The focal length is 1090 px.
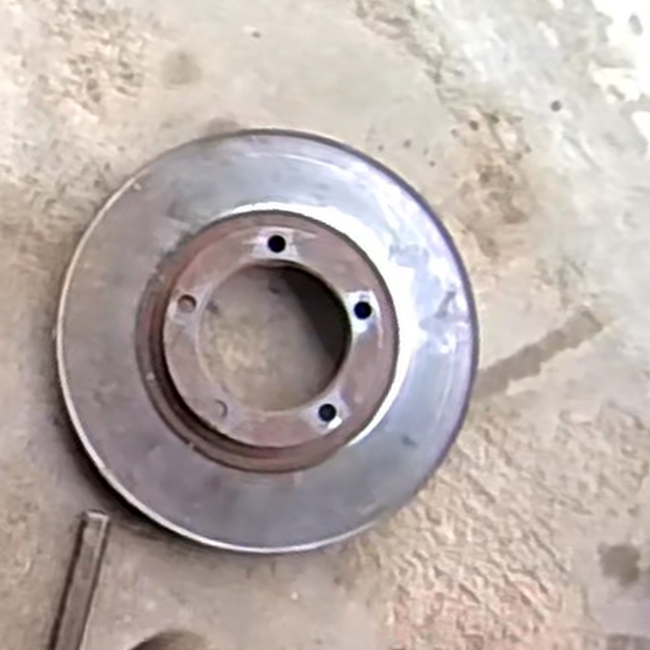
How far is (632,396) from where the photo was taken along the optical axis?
0.71 meters

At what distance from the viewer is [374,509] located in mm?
648

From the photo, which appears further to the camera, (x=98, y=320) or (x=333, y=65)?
(x=333, y=65)

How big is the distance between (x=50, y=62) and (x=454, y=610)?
1.375 ft

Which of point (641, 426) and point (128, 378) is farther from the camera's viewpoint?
point (641, 426)

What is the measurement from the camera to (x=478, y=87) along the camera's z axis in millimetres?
706

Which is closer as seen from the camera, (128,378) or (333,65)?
(128,378)

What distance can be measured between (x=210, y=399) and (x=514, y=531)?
0.21 metres

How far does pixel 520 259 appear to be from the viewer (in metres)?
0.70

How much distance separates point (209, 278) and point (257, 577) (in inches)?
7.29

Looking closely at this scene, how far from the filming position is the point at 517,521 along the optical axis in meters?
0.69

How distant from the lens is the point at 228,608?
64.9cm

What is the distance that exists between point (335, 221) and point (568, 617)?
0.930 feet

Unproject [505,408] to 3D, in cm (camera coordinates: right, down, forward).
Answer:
(11.3, 5.3, 68.8)

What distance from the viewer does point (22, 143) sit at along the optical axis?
0.66 meters

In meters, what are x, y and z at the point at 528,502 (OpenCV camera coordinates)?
(0.128, 0.112, 0.690)

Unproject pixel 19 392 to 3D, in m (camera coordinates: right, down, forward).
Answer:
(-0.181, 0.040, 0.637)

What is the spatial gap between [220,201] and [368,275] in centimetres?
9.9

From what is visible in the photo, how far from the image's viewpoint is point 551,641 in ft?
2.22

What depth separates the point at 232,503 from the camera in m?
0.63

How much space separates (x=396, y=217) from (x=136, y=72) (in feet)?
0.61
